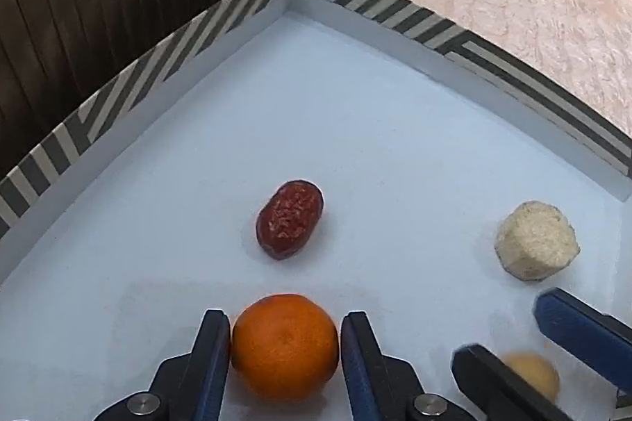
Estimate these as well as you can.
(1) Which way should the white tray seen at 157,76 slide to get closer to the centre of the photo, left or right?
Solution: right
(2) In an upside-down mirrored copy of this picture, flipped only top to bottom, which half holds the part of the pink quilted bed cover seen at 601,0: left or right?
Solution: right
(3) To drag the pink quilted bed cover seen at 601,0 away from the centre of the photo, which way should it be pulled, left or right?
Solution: right
